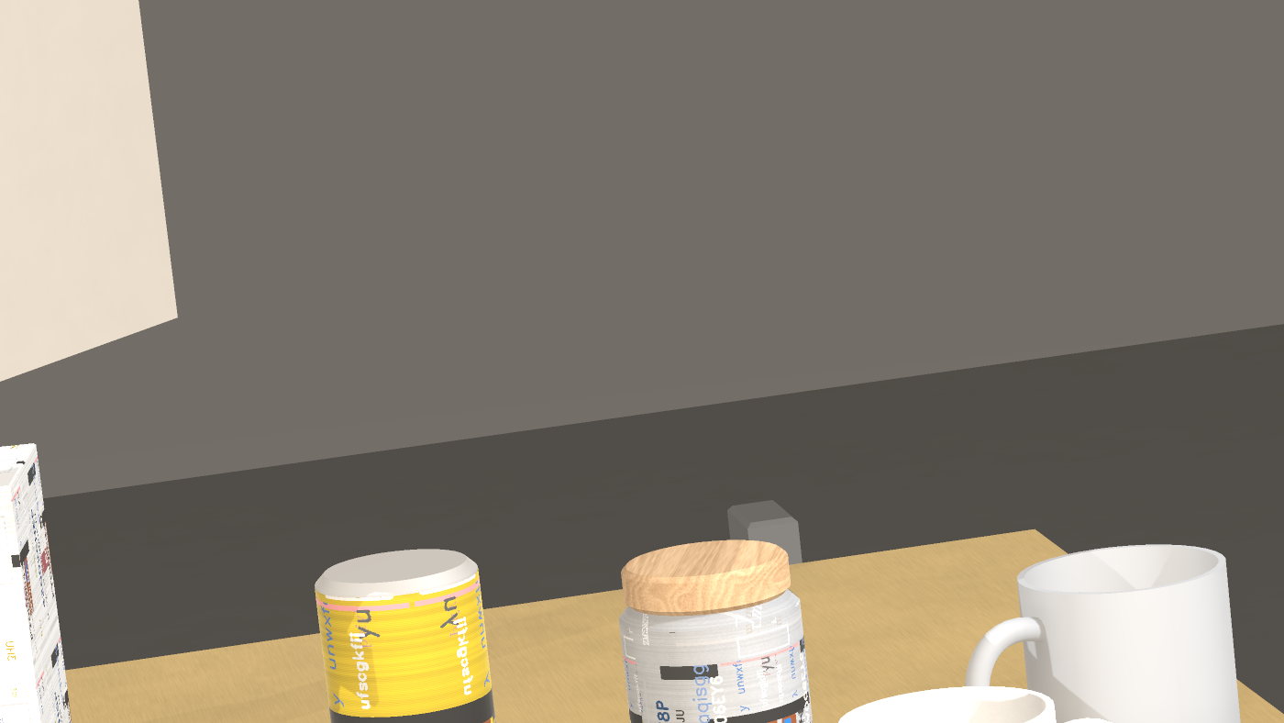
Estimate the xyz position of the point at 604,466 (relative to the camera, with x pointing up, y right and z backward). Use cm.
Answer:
(-11.8, -4.2, -645.2)

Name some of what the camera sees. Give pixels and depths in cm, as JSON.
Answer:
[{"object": "jar", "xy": [713, 636], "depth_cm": 215.5}]

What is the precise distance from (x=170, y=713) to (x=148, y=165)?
5119 millimetres

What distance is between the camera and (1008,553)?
9.119 feet

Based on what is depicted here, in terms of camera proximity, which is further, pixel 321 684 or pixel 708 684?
pixel 321 684

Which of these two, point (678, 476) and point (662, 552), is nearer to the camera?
point (662, 552)

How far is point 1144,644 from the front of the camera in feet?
7.532

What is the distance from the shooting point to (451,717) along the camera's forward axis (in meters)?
2.298

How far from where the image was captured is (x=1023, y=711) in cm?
213.5

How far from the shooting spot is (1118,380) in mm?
6627

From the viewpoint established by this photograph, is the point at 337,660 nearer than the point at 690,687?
No

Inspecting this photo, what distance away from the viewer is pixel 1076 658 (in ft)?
7.558

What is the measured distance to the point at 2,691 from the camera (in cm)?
228.7

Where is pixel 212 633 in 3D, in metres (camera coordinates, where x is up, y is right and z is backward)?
(-0.275, -0.435, -5.822)

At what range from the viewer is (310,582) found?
6014 mm

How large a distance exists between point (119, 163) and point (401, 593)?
542.4cm

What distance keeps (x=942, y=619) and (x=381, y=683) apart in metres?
0.438

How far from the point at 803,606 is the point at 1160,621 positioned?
439 mm
